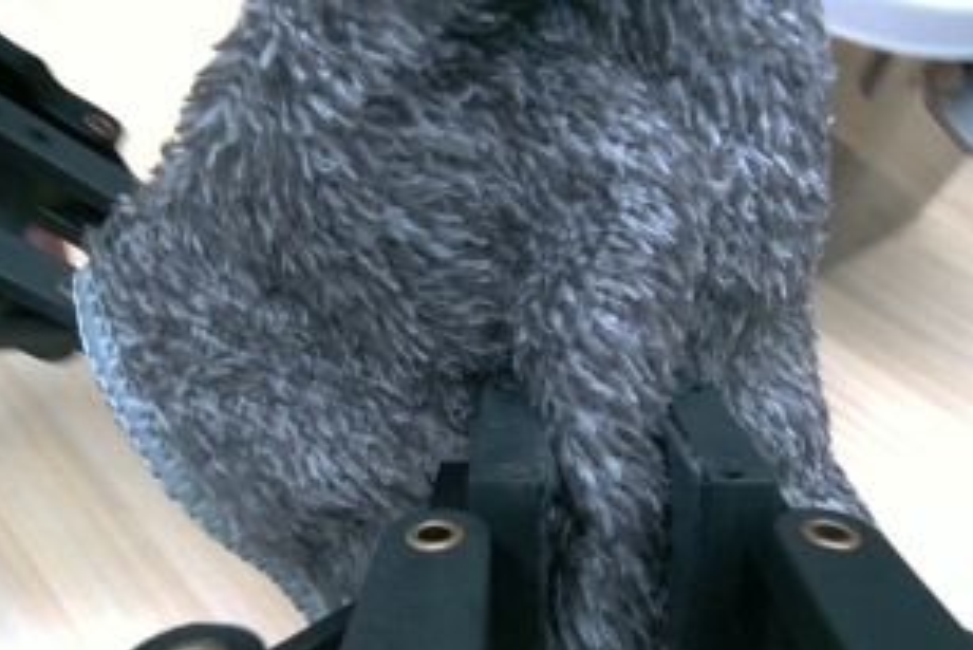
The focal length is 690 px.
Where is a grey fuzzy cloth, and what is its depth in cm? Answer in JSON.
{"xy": [496, 236], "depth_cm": 9.5}
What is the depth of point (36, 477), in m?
0.217
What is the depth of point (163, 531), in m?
0.210
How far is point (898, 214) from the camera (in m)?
0.275
